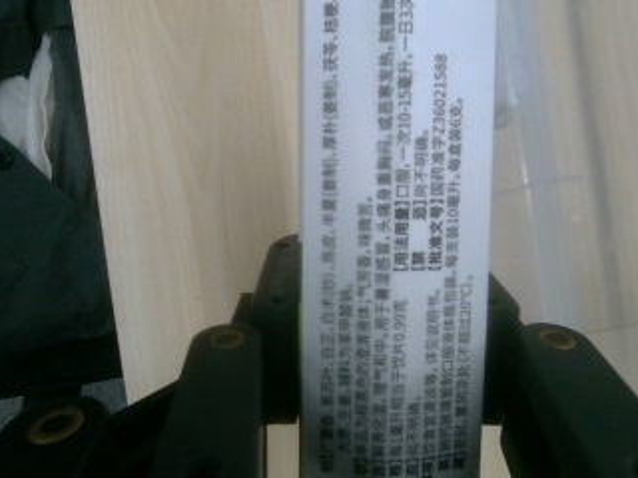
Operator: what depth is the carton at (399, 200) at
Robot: The carton at (399, 200) sits about 6.9 centimetres away.
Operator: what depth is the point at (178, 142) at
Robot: The point at (178, 142) sits about 25.7 centimetres away.
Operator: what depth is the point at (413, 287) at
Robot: The point at (413, 287) sits about 7.1 centimetres away.
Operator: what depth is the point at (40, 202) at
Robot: The point at (40, 202) sits about 32.4 centimetres away.
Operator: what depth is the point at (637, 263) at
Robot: The point at (637, 263) sits about 27.3 centimetres away.
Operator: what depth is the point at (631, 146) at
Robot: The point at (631, 146) sits about 26.9 centimetres away.
